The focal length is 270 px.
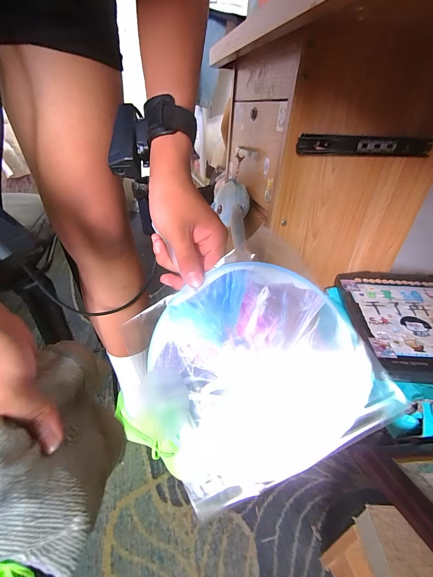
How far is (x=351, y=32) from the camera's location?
0.353 m

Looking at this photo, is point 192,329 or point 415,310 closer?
point 192,329

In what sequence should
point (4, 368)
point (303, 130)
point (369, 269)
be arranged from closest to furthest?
point (4, 368), point (303, 130), point (369, 269)

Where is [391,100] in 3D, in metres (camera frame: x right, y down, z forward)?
(0.275, -0.295, 0.418)

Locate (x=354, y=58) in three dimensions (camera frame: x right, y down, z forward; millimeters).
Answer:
(193, -322, 372)

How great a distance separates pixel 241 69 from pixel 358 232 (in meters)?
0.426

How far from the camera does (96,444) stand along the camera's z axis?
0.220 metres

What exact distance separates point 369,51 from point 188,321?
45.3cm

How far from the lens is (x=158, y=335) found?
25.6cm

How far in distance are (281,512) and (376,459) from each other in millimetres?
266

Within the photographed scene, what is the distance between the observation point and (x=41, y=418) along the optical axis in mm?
179

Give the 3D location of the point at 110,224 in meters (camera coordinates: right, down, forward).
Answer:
(-0.136, -0.083, 0.343)

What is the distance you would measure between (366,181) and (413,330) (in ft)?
0.886

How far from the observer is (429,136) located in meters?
0.457

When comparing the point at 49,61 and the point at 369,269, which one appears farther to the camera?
the point at 369,269

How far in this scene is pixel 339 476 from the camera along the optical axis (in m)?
0.537

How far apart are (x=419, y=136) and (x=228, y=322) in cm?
48.9

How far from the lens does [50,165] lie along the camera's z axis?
0.307 m

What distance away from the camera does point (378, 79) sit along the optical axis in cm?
39.7

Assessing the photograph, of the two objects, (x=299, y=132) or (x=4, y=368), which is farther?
(x=299, y=132)

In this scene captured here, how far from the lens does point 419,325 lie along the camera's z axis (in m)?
0.449

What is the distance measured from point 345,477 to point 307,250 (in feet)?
1.509

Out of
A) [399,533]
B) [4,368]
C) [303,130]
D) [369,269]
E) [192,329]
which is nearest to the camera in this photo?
[4,368]
